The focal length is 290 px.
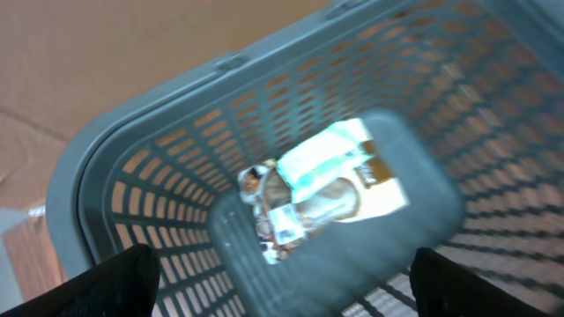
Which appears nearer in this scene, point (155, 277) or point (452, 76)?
point (155, 277)

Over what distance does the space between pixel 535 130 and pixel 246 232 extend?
371 mm

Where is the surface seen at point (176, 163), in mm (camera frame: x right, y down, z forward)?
(-110, 4, 295)

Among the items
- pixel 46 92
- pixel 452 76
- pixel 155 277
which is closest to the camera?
pixel 155 277

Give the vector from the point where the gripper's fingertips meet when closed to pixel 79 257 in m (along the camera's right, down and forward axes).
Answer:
(-0.136, 0.033, 0.095)

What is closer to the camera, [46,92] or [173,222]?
[173,222]

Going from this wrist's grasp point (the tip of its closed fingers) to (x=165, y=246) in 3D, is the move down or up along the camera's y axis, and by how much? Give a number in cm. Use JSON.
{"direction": "down", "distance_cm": 5.7}

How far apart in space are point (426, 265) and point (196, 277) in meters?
0.295

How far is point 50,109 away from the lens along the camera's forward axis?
1.638 feet

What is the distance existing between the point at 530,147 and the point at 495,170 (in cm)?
5.9

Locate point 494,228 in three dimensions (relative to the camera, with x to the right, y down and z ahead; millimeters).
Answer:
(264, 87, 354)

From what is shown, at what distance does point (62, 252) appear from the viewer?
192 mm

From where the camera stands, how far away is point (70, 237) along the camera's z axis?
0.194m

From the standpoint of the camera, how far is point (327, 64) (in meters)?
0.290

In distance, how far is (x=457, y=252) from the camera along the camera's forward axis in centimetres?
35.8

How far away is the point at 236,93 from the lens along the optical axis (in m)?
0.251

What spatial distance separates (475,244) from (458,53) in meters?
0.231

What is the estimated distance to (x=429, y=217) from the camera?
16.92 inches

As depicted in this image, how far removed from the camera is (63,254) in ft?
0.628

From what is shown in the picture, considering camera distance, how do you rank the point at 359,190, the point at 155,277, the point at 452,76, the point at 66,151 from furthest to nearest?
the point at 359,190 > the point at 452,76 > the point at 66,151 > the point at 155,277

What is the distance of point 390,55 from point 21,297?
0.617 metres

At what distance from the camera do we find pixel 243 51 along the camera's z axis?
0.753 ft

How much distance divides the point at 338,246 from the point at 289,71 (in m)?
0.272

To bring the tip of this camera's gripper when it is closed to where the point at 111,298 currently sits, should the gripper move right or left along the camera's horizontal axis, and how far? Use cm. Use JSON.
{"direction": "left", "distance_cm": 4.4}

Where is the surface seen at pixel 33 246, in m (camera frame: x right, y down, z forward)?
(-0.384, 0.136, 0.437)

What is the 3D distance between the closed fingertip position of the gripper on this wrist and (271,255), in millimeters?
327

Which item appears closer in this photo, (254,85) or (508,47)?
(254,85)
